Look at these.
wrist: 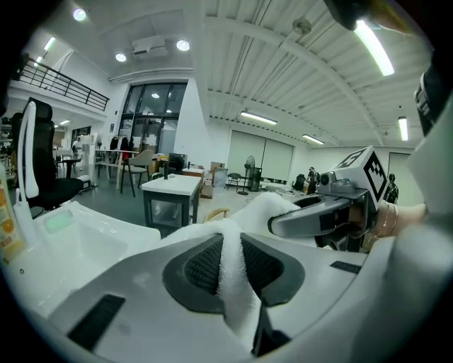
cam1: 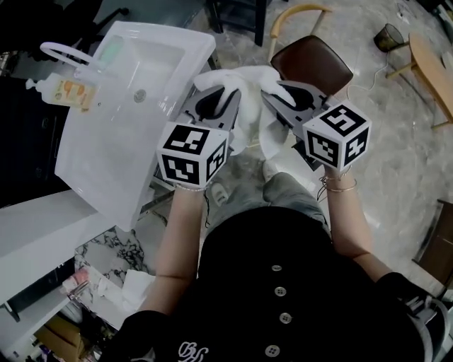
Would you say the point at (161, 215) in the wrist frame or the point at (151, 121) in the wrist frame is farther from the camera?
point at (151, 121) in the wrist frame
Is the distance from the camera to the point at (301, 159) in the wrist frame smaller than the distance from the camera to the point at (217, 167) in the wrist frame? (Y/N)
N
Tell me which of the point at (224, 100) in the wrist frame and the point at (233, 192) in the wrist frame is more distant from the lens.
point at (233, 192) in the wrist frame
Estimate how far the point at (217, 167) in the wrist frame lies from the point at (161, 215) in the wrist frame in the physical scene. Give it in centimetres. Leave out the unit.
329
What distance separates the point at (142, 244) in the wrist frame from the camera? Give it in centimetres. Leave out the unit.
21
